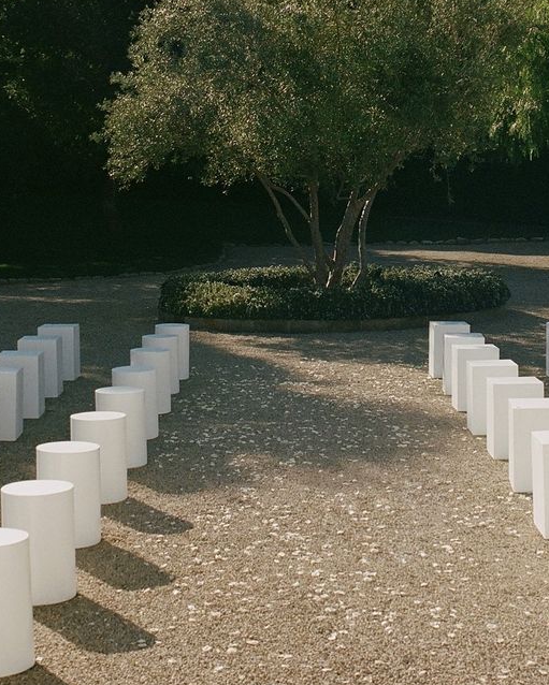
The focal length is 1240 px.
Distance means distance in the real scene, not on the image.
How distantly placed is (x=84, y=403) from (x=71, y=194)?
1935cm

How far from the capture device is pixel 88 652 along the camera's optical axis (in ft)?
17.2

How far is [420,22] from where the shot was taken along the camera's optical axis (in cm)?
1372

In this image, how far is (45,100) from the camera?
73.6ft

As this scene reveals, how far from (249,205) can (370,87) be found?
16650 millimetres

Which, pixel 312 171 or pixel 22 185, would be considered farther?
pixel 22 185

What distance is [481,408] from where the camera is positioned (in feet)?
29.2

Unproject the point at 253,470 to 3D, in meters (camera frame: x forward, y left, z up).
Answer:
(8.11, 0.13, -0.82)

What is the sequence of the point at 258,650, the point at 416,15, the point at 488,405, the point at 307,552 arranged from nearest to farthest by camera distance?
the point at 258,650, the point at 307,552, the point at 488,405, the point at 416,15

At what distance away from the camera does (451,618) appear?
545 cm

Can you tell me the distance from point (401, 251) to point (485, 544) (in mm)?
18885

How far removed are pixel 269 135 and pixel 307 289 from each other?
2.58 metres

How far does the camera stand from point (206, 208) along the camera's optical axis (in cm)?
2959

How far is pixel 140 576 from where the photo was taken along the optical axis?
6157 millimetres

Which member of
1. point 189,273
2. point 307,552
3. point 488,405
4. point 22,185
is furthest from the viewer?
point 22,185

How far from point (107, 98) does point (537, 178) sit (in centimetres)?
1181

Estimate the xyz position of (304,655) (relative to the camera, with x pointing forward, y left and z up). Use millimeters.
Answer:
(5104, -126, -1253)

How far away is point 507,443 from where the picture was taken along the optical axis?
26.9 feet

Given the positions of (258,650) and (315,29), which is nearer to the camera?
(258,650)

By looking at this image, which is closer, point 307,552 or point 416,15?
point 307,552

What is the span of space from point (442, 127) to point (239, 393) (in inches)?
192

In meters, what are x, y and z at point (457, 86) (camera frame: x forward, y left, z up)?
(13.88, -2.09, 2.93)

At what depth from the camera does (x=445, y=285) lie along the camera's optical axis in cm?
1574
